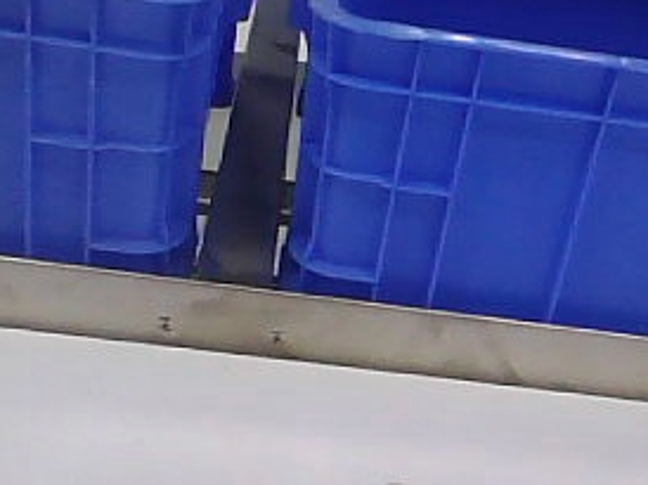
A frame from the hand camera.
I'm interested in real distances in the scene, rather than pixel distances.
Work out how far point (218, 398) is from point (50, 441). Tell me briefly. 85 mm
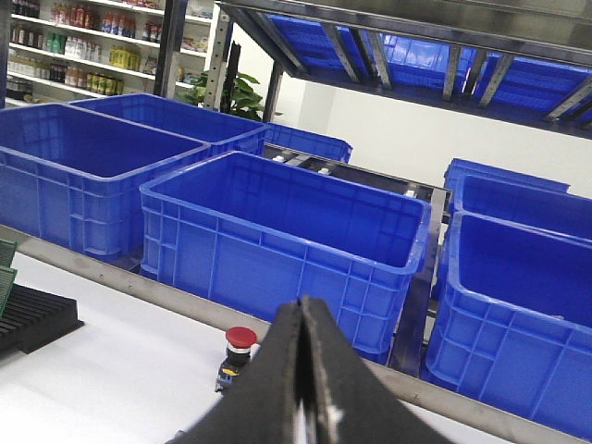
Work out how far point (103, 317) is from point (164, 100). Tell me briefly. 848 mm
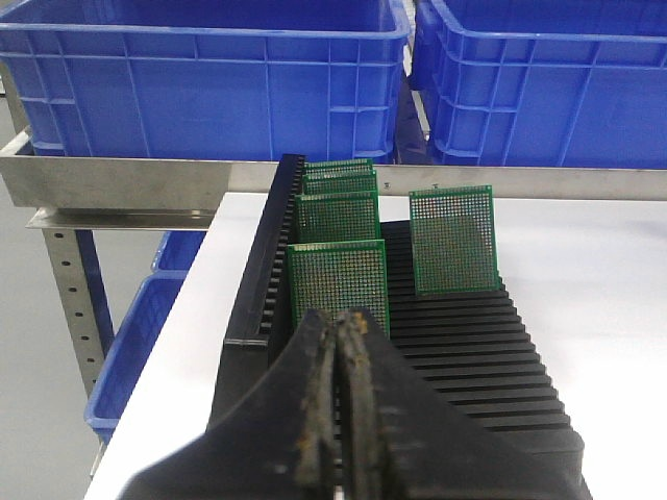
Work out how far point (508, 165) is from point (408, 72). Tell me briefly. 296 mm
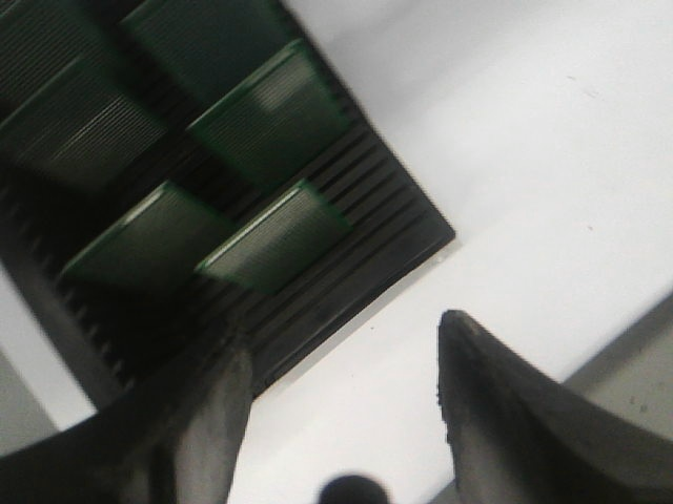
Work out how far point (348, 152) is from point (357, 117). Tell me briefly. 22 mm
